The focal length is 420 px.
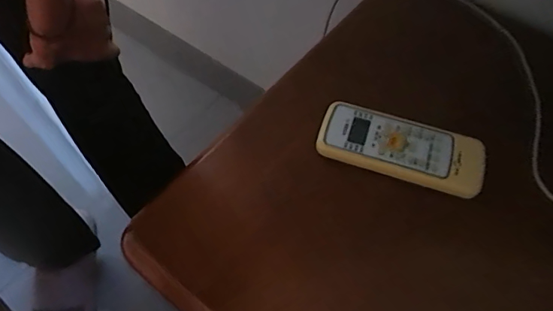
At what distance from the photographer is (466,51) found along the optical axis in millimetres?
491

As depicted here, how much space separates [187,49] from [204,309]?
0.884 m

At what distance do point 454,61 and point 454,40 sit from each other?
32mm

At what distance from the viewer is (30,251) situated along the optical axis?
29.45 inches

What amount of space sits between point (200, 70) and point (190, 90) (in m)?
0.058

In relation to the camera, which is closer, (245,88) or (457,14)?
(457,14)

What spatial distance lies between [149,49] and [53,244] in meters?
0.550

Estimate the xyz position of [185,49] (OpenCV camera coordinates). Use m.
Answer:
(-0.233, -0.270, 1.080)

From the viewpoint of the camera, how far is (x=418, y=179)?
0.339 m

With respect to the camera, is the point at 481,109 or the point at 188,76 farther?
the point at 188,76

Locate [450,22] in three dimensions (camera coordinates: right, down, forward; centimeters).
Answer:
(20.1, -15.4, 48.8)

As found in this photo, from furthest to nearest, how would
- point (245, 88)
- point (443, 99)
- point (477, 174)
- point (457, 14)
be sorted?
point (245, 88)
point (443, 99)
point (457, 14)
point (477, 174)

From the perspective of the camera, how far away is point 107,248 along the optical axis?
86.2 centimetres

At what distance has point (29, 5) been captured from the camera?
40.1cm

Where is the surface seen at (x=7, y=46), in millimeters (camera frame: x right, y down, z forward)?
(-310, -126, 487)

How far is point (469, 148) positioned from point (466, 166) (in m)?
0.019

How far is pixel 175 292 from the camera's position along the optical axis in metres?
0.315

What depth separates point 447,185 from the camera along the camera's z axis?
1.095 ft

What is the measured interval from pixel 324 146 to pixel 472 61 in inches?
10.04

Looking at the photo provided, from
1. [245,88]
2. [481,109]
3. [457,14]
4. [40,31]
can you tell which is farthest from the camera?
[245,88]

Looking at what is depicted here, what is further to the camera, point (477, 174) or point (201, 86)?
point (201, 86)

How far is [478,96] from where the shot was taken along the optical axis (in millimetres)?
512

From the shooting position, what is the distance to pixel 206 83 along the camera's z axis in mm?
1081
